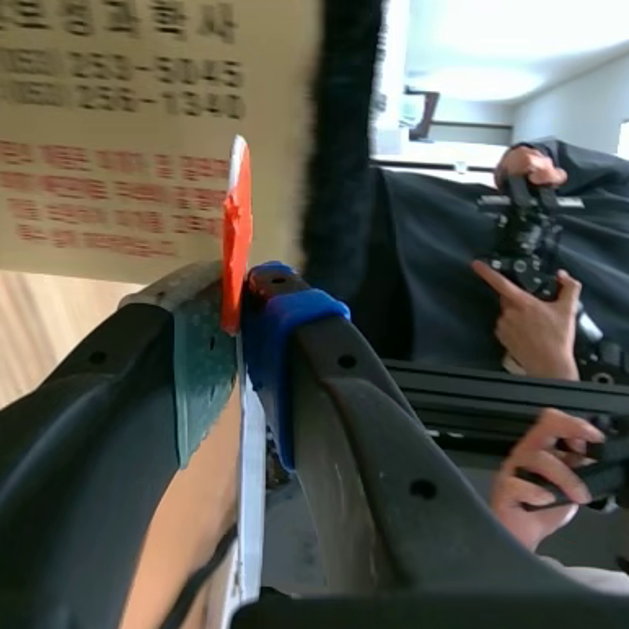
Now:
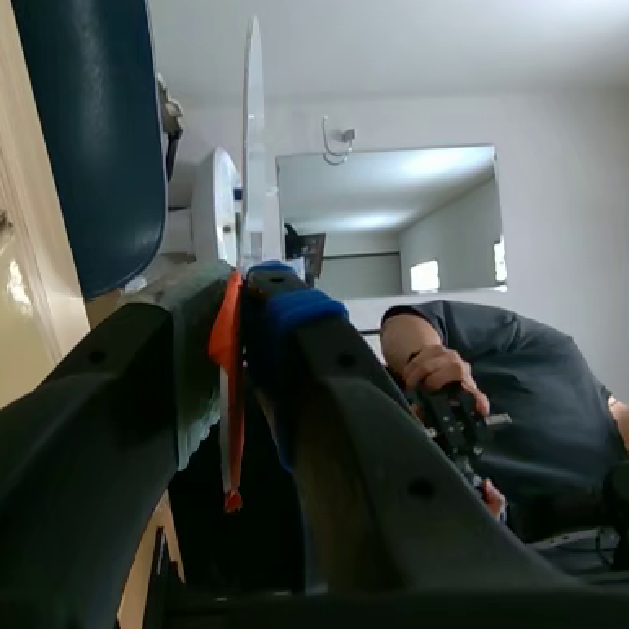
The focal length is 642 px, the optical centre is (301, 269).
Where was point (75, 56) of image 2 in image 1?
out of view
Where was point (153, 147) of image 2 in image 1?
out of view
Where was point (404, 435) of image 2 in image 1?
on the gripper
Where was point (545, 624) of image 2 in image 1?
on the gripper
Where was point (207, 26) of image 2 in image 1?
out of view
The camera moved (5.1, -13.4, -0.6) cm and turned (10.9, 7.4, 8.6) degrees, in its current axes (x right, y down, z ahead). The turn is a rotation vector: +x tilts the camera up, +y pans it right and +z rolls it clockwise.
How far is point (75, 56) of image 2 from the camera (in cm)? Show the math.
Same point in image 1: out of view, so can't triangulate
Depth ≈ 49.0 cm
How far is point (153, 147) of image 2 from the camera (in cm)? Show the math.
Same point in image 1: out of view, so can't triangulate
Depth ≈ 56.9 cm
